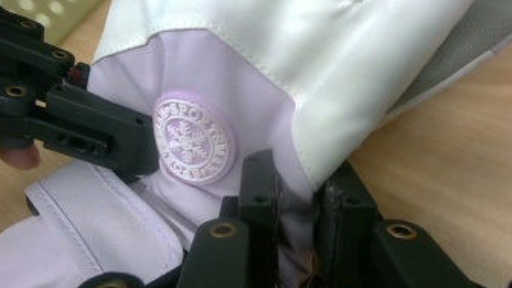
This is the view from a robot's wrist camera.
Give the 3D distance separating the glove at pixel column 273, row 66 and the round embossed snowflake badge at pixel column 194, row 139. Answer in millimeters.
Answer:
My estimate is 31 mm.
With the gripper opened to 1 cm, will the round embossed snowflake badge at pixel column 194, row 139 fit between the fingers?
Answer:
No.
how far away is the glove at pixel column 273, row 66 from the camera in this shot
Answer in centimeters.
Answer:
Somewhere near 9 cm.
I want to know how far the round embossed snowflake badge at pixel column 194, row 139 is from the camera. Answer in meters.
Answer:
Depth: 0.10 m.
